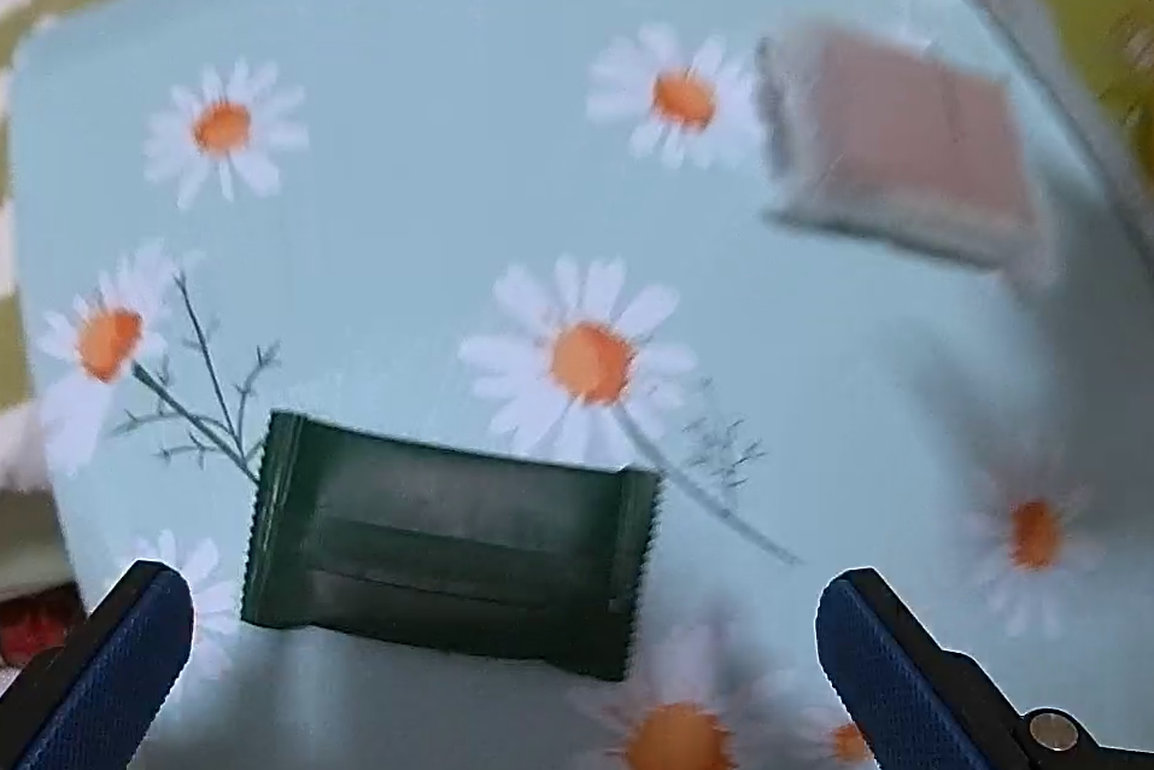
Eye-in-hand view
Question: If the pale pink wrapped snack at 901,153 were dragged vertically to the bottom of the photo, would the bottom-left quarter contain it?
Answer: no

Question: An instruction says 'move ___ from the pale pink wrapped snack at 901,153 to reach the dark green snack packet at 449,552' in the camera's view. Which word would make it wrong, left or right?
Answer: right

